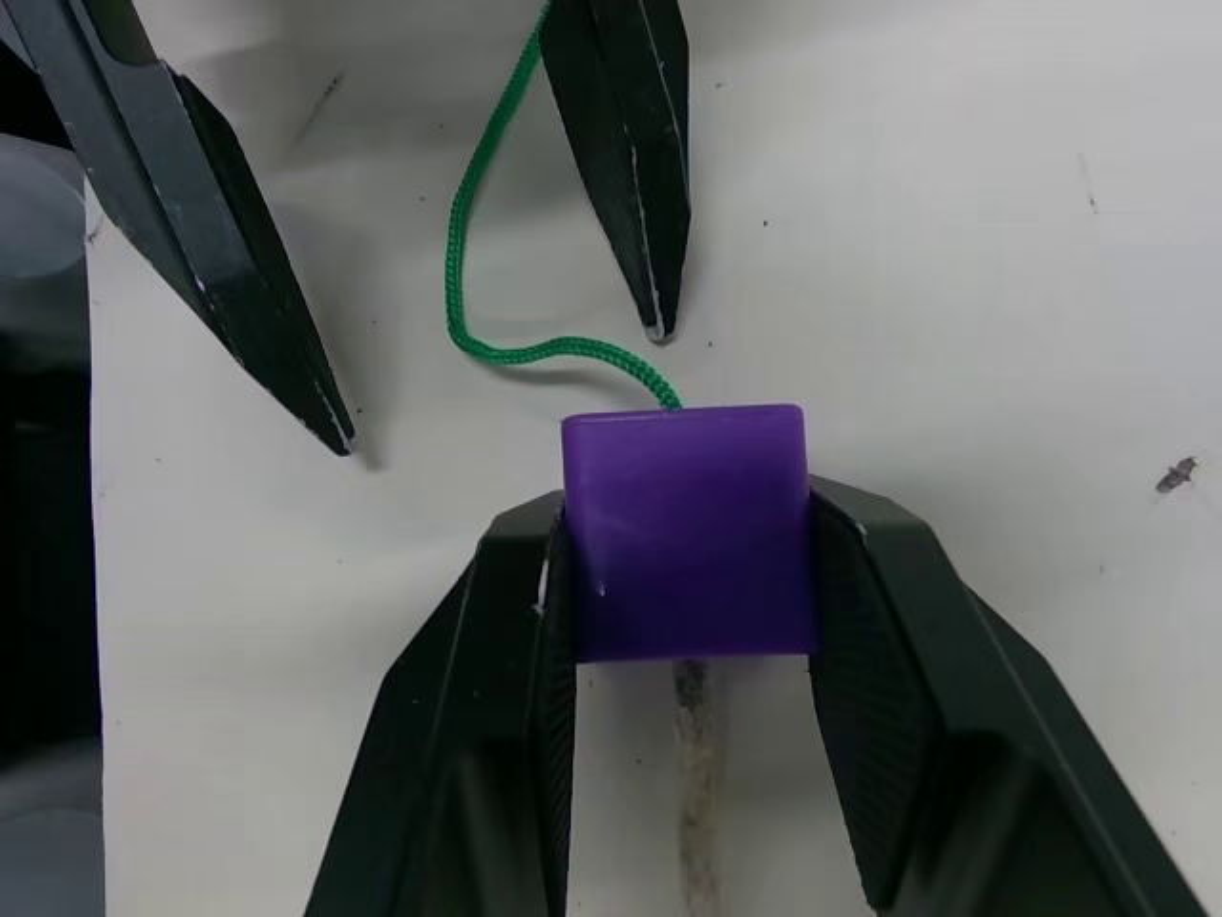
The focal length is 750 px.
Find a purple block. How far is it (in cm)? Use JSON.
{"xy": [684, 501], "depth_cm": 8.3}
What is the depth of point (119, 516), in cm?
11.3
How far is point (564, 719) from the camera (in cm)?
7.0
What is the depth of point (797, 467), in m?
0.084
